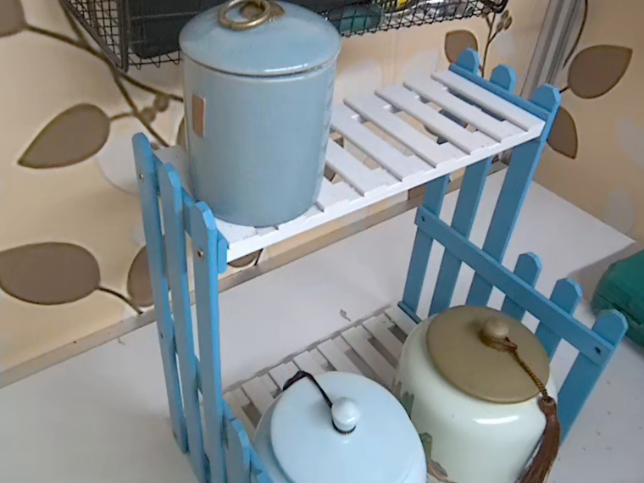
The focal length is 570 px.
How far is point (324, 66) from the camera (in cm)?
26.7
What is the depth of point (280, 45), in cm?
26.0
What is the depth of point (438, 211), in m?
0.556
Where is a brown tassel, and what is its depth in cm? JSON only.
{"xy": [534, 478], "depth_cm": 46.2}
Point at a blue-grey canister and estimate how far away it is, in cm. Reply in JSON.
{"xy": [258, 47], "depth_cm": 25.7}
